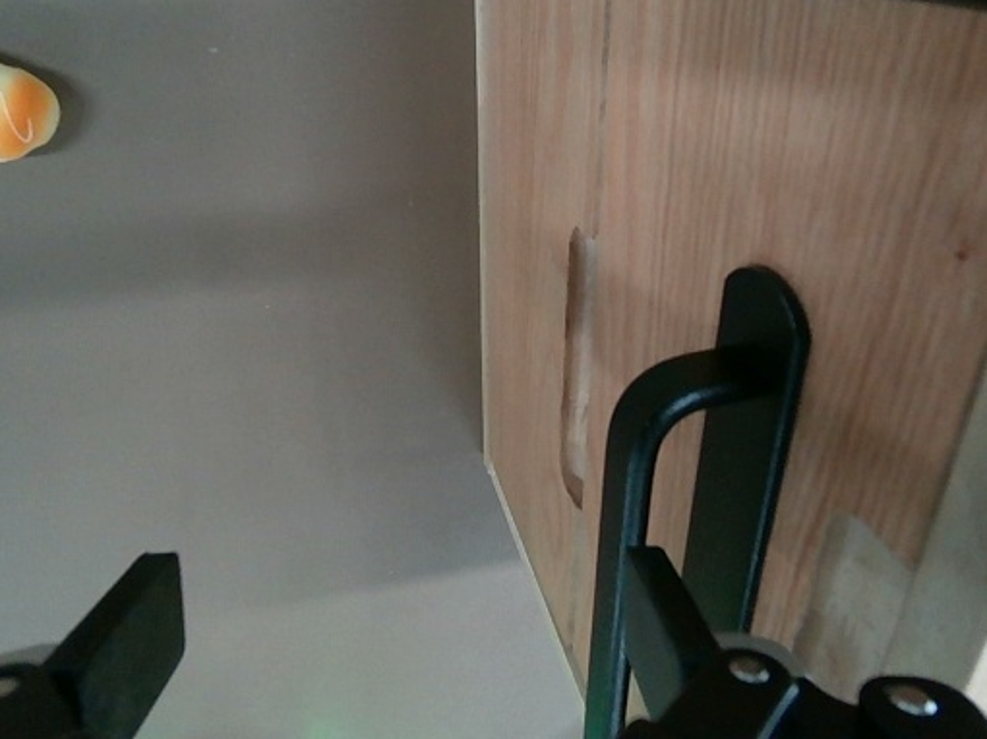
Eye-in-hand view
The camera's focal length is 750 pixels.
(1) hmm, the long black bar handle at (738, 471)... left of my hand or right?
A. right B. left
Solution: A
(2) Would a 3.2 cm advance of the TCP along its approach vector fall short of the long black bar handle at (738, 471)?
A. Yes B. No
Solution: B
(3) Using the camera on the wrist, should the hand be nudged up or down to point right at the top drawer at (837, 180)?
A. up B. down
Solution: A
